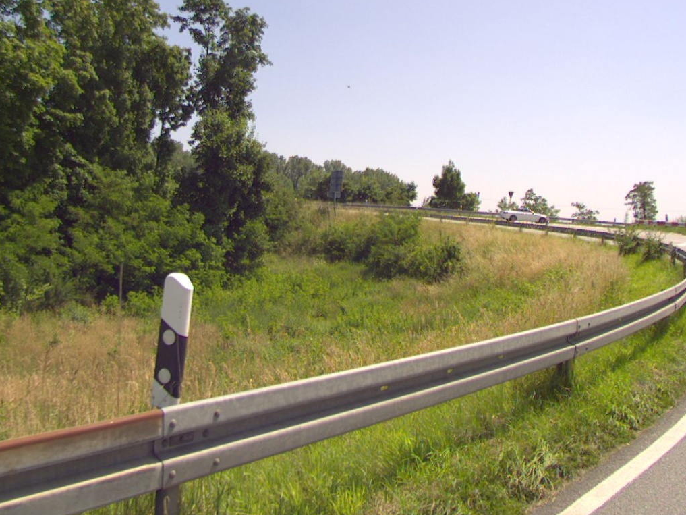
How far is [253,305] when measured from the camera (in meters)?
33.6

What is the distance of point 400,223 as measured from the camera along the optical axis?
51.0 m

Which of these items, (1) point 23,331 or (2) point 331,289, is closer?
(1) point 23,331

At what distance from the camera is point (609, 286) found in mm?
15056

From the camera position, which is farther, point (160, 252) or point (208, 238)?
point (208, 238)

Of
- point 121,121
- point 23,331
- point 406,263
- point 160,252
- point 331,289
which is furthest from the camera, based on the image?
point 406,263

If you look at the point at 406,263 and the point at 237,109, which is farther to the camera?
the point at 406,263

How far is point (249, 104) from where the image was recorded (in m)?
38.9

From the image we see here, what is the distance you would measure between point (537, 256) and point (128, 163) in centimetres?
2324

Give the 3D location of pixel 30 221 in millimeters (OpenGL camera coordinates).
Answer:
(-14970, 1640, -30597)

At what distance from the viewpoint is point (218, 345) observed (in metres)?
22.2

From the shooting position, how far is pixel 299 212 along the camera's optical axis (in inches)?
2711

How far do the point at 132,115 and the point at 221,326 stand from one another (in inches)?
673

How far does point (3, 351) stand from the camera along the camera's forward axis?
20445 mm

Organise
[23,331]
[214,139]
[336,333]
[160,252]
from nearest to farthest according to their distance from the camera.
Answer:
1. [23,331]
2. [336,333]
3. [160,252]
4. [214,139]

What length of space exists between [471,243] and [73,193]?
23.9 metres

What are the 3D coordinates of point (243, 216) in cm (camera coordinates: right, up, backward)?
(-593, 237, -3948)

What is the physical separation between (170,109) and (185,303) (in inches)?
1019

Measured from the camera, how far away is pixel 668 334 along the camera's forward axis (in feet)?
28.8

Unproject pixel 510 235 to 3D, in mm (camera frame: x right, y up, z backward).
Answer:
(9708, 1301, -40550)

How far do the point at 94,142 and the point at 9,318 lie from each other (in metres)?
15.5

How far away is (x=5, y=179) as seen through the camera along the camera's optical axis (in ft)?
102

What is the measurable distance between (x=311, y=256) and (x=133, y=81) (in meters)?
25.1
